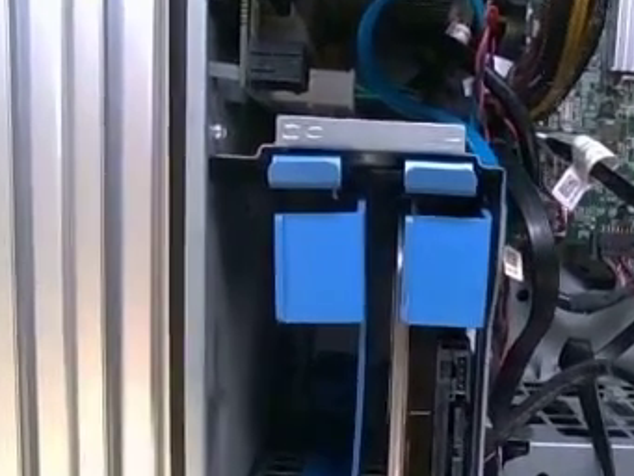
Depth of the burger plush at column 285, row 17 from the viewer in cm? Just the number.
not found

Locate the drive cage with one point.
column 369, row 136

